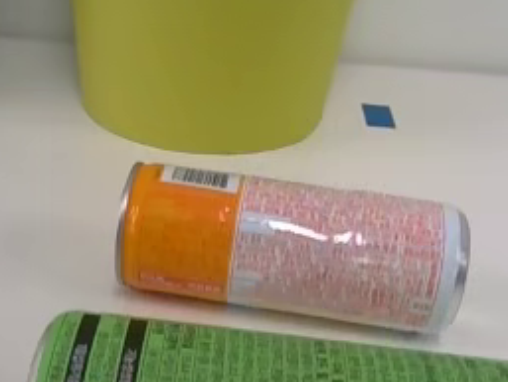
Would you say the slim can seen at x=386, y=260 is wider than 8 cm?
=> No
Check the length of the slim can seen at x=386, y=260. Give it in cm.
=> 13.1 cm
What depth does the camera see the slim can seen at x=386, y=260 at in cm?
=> 28.9 cm
